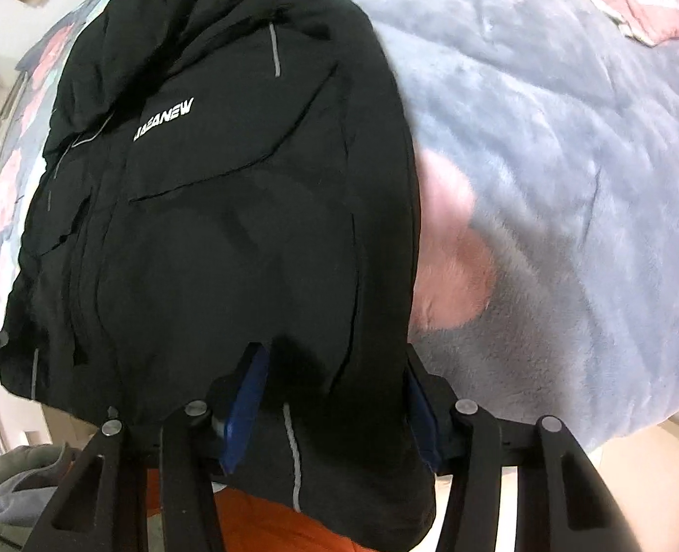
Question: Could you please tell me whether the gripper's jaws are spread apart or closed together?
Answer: The gripper's jaws are spread apart.

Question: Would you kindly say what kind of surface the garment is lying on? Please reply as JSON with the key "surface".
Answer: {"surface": "soft, fluffy blanket"}

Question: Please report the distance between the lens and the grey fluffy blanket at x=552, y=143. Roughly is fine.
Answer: 11 centimeters

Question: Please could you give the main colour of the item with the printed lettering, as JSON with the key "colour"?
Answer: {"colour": "black"}

